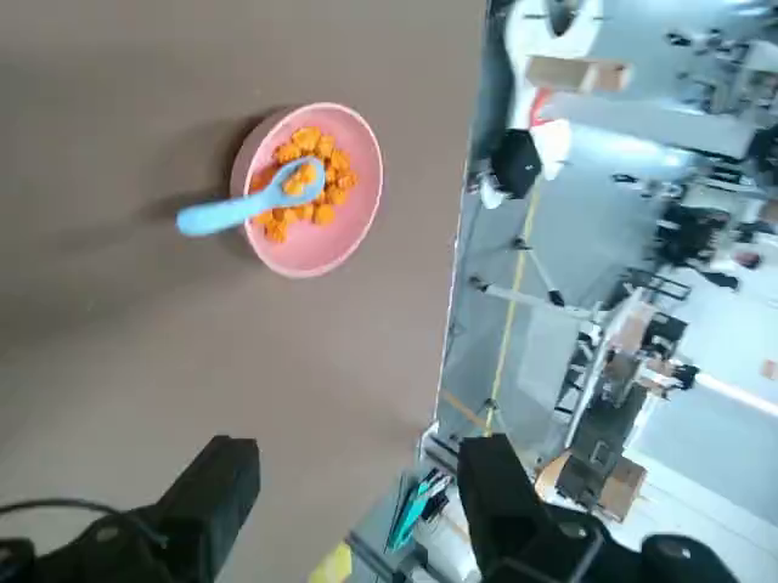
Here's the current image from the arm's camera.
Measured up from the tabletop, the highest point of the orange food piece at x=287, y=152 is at 0.9 inches.
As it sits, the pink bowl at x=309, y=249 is 2.2 inches tall.
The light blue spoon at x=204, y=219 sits 10.9 inches from the camera.
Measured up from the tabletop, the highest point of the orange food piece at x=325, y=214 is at 1.2 inches.
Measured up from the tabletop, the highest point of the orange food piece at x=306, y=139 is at 1.0 inches.
